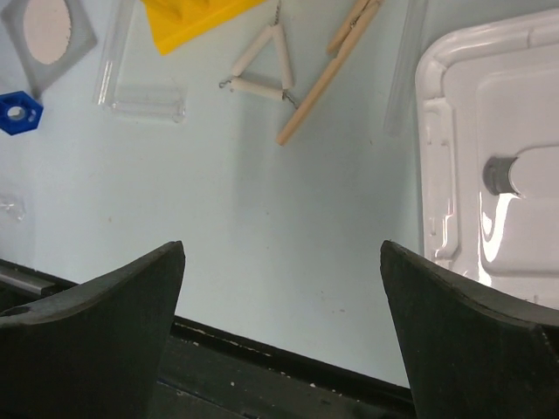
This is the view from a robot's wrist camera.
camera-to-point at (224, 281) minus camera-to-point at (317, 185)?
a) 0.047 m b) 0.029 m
a
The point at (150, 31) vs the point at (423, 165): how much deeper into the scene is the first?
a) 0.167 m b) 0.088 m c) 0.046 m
b
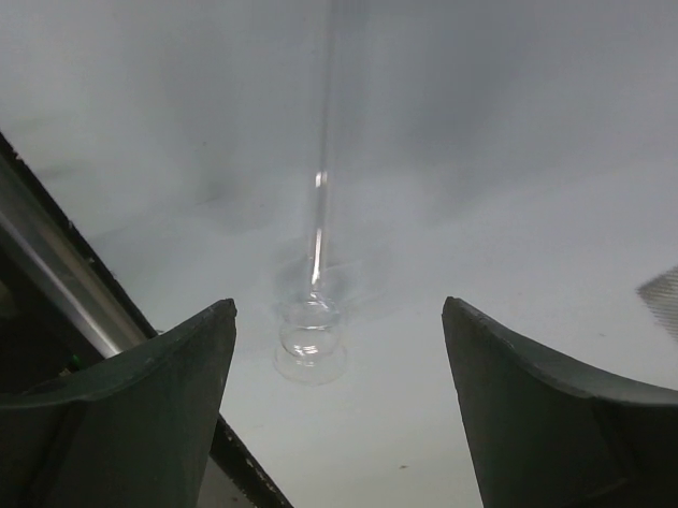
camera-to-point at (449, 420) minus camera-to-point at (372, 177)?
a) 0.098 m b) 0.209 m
a
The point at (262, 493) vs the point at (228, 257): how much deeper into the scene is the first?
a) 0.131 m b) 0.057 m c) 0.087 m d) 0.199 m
a
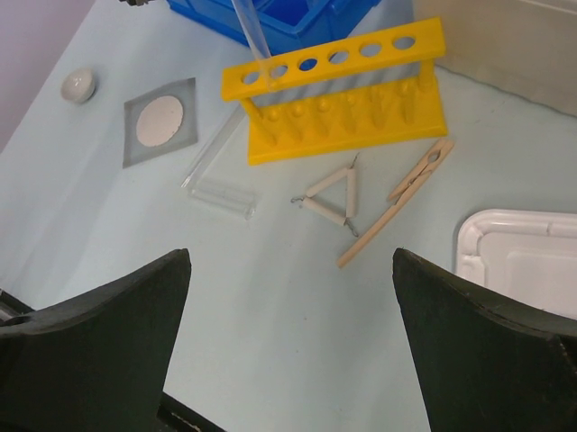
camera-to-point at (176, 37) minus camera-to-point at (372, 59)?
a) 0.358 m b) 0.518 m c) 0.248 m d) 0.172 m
c
